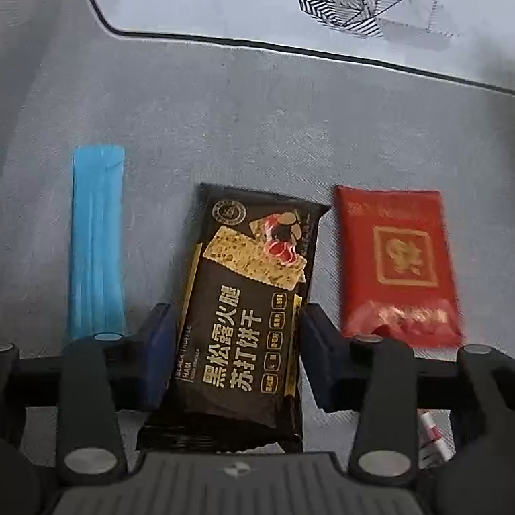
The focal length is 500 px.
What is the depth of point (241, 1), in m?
0.29
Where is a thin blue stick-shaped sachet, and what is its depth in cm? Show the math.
Position in the image: (95, 285)
Opposite edges: (70, 242), (121, 242)
Size in the image = 121 - 70 = 51 px
Real size: about 2.1 cm
Distance from the camera = focal length * real size / size in the image = 500 * 2.1 / 51 = 20.6 cm
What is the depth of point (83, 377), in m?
0.08
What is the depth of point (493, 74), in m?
0.31
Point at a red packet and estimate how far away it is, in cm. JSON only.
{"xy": [397, 281], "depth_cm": 20.4}
